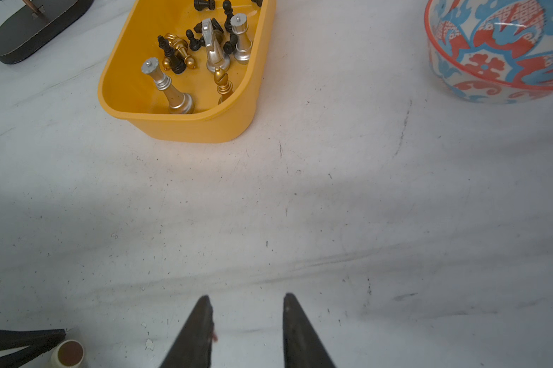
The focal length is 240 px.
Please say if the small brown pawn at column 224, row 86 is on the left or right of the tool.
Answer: Going by the photo, left.
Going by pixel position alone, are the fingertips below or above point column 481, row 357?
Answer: The fingertips appear above point column 481, row 357 in the photo.
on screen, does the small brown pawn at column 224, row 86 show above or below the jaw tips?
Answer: The small brown pawn at column 224, row 86 appears above the jaw tips in the picture.
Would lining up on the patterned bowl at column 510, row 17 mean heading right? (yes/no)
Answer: Yes.
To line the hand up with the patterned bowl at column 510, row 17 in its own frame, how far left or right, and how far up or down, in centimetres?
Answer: The gripper should go 23cm to the right and 11cm up.
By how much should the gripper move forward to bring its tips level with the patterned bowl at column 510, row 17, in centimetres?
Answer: About 18cm along the axis.
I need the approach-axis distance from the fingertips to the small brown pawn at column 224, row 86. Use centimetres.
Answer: 18cm.
